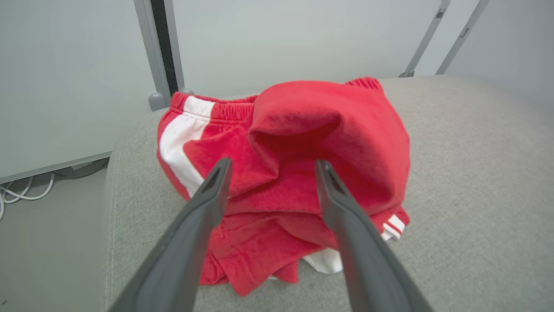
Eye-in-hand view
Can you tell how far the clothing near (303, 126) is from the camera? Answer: 0.097m
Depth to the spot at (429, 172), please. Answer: 0.264m
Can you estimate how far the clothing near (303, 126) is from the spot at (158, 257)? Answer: 0.073m
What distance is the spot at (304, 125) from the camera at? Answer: 0.097m
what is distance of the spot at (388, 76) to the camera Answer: 0.973m
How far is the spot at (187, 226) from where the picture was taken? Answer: 0.069m
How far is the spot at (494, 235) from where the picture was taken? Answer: 0.212m
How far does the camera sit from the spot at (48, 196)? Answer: 0.556m
